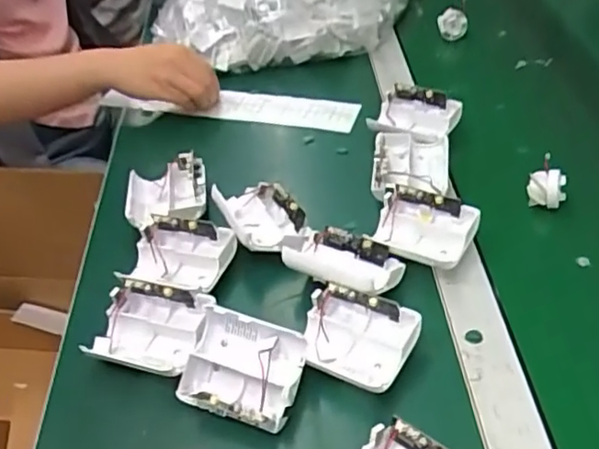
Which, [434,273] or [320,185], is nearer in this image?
[434,273]

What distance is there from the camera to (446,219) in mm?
505

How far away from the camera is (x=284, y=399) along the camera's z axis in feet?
1.268

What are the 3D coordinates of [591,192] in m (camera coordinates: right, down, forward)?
(0.277, -0.031, 0.547)

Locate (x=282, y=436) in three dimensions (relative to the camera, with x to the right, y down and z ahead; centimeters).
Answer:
(-1.1, 14.7, 40.8)

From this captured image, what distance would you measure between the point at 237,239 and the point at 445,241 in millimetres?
171

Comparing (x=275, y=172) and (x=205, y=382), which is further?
(x=275, y=172)

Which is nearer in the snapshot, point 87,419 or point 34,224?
point 87,419

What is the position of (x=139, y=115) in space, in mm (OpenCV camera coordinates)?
(-181, -124, 712)

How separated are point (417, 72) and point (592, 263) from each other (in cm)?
52.5

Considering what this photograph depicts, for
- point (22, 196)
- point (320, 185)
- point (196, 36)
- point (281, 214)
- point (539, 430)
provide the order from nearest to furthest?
point (539, 430), point (281, 214), point (320, 185), point (196, 36), point (22, 196)

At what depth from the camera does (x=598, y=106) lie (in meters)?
0.661

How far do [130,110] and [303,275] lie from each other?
0.350 meters

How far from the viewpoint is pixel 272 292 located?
1.598 ft

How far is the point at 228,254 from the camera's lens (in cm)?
49.4

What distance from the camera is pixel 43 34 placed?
879 mm

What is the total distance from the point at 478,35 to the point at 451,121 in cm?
24.9

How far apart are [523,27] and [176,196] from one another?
0.542 meters

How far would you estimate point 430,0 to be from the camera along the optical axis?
0.961 meters

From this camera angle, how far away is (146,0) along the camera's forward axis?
130.5 cm

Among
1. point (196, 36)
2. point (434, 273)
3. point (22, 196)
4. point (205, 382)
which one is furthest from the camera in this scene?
point (22, 196)

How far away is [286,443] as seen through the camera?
405 millimetres

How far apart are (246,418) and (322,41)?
486mm
